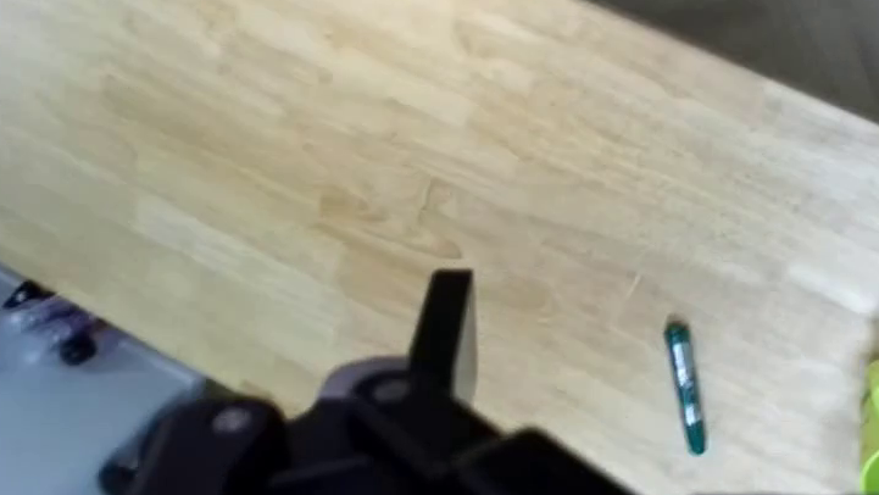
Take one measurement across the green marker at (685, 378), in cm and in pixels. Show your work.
Actual size ~ 12.1 cm
Edge pixels: (673, 317), (701, 453)
Apparent size = sqrt((701 - 673)**2 + (453 - 317)**2) = 139 px
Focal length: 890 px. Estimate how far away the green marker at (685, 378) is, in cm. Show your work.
Distance = focal length * actual size / apparent size = 890 * 12.1 / 139 = 77.5 cm
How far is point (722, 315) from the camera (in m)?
0.724
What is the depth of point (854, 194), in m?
0.660
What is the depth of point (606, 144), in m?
0.712
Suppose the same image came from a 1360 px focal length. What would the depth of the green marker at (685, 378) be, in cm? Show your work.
Distance = focal length * actual size / apparent size = 1360 * 12.1 / 139 = 118.4 cm
